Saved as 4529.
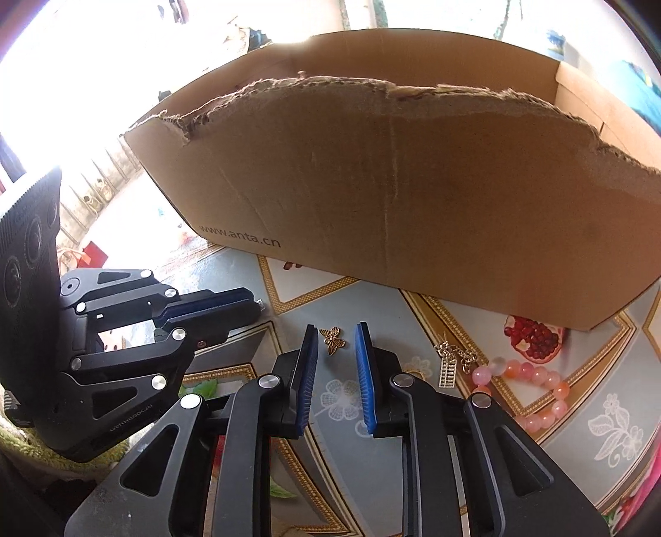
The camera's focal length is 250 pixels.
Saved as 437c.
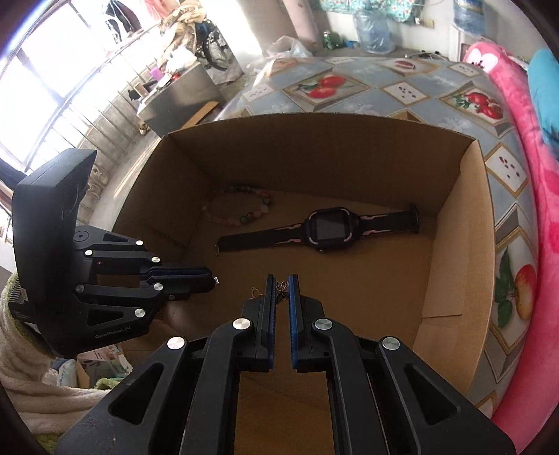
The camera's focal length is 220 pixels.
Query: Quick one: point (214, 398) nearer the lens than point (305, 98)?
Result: yes
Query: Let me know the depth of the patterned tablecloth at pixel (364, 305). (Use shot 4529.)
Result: 13.5 centimetres
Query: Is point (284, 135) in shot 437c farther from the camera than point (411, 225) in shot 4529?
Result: yes
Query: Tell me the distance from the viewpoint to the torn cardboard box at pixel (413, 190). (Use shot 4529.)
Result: 7.4 centimetres
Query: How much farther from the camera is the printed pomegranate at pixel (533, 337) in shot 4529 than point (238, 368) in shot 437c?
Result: 4.3 centimetres
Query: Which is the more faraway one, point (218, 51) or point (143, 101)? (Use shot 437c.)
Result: point (218, 51)
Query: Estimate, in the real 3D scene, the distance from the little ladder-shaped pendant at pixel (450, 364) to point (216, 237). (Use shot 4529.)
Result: 17.0 centimetres
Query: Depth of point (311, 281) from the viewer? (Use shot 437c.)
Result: 19.7 centimetres
